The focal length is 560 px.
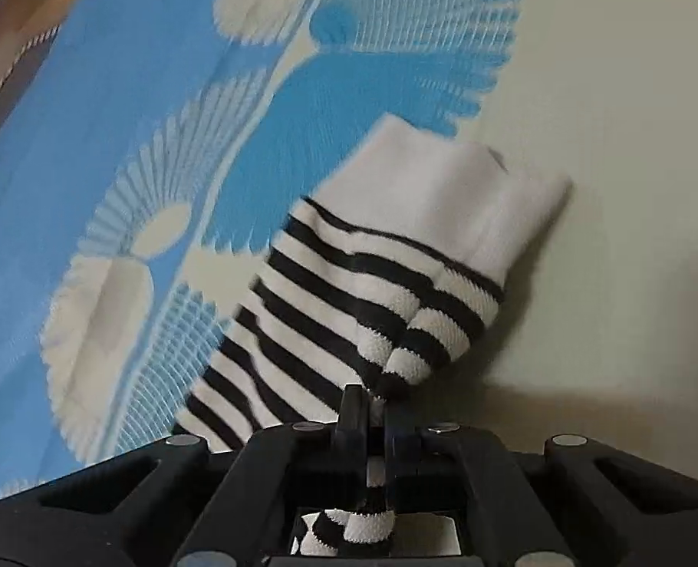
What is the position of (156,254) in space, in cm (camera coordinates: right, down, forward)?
(-11.7, -1.7, 33.4)

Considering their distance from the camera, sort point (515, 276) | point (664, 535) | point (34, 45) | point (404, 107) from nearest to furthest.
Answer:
point (664, 535)
point (515, 276)
point (404, 107)
point (34, 45)

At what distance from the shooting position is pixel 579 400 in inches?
6.42

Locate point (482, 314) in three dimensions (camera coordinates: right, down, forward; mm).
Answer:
(39, 9, 166)

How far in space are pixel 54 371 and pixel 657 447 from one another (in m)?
0.37

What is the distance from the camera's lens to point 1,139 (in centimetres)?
74.2

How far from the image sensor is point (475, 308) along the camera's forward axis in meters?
0.16

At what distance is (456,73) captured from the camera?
0.24 meters

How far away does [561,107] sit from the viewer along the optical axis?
205 millimetres

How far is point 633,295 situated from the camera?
164 mm

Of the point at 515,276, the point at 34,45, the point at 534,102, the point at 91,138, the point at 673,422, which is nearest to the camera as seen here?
the point at 673,422

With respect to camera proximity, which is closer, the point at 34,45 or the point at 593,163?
the point at 593,163

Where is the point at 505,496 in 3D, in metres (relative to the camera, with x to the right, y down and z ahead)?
(0.021, 0.030, 0.073)

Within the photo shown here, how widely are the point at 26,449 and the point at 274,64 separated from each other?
12.51 inches

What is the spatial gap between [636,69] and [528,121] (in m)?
0.05

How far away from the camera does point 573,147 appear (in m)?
0.20

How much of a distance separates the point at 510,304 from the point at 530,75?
0.335 ft

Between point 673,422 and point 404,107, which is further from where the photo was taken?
point 404,107

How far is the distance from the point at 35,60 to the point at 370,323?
38.41 inches

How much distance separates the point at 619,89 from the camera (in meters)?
0.19

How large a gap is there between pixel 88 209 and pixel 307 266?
0.31 metres

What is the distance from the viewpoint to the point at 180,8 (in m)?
0.48

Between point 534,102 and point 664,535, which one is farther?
point 534,102
